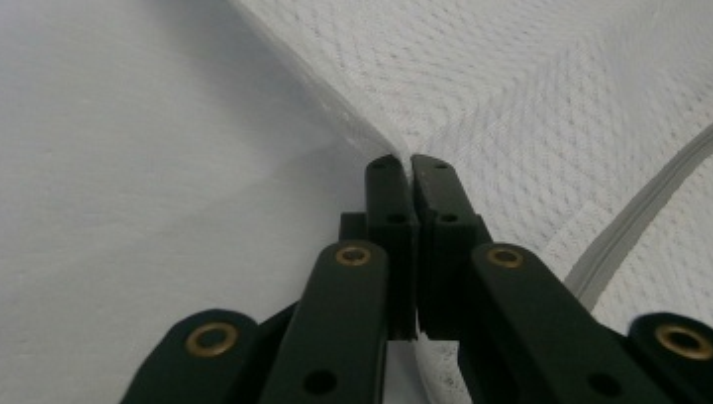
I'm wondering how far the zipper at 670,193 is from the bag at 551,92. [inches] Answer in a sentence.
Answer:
Going straight from the bag at 551,92 to the zipper at 670,193 covers 3.0in.
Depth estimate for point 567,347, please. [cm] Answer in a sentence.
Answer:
From the lens, point 567,347 is about 5.6cm away.
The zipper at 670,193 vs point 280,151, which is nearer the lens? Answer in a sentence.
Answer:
Weighing the zipper at 670,193 against point 280,151 for camera distance, the nearer is point 280,151.
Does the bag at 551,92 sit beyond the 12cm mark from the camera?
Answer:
Yep.
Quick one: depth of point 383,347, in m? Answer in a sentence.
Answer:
The depth of point 383,347 is 0.061m.
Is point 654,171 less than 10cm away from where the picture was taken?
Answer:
Nope.
